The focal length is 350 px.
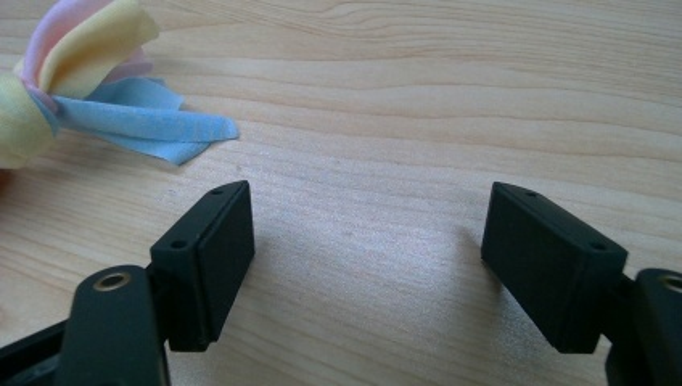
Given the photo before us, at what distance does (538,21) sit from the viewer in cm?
15.4

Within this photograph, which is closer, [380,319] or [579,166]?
[380,319]

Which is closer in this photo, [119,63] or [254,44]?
[119,63]

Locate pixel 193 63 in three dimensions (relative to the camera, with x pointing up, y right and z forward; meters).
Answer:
(0.052, -0.059, 0.141)

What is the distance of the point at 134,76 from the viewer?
0.382 feet

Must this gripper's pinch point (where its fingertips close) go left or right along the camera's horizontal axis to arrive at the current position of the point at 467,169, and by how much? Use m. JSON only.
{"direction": "right", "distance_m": 0.033}

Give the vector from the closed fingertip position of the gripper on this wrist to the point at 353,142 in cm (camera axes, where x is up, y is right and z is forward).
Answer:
(2.4, -0.4, 0.9)

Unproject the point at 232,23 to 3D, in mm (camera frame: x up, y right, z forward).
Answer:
(74, -47, 153)

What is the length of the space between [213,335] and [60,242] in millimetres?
72

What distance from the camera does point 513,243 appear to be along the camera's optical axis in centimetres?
7.8

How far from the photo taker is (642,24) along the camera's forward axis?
0.153 metres

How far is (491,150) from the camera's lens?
0.394 ft

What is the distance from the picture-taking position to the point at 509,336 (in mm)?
92

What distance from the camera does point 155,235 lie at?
0.346ft

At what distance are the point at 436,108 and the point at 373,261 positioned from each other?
0.064 meters

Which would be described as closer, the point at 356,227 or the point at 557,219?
the point at 557,219

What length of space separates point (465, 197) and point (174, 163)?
3.75 inches

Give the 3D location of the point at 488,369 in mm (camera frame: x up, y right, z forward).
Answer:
(-45, 37, 88)

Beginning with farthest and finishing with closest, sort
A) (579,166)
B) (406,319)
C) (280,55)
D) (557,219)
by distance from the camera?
(280,55), (579,166), (406,319), (557,219)

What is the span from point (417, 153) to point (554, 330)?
2.66 inches

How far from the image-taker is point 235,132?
0.123 metres

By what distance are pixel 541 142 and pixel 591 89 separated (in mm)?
37

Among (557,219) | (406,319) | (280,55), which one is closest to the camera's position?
(557,219)

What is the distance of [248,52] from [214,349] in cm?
11.2

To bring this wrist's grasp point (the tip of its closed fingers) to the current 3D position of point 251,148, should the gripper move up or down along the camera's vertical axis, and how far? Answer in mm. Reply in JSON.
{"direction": "up", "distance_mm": 22}

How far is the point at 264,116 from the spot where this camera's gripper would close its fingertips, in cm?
5.2

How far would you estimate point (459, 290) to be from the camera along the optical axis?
9.8 cm
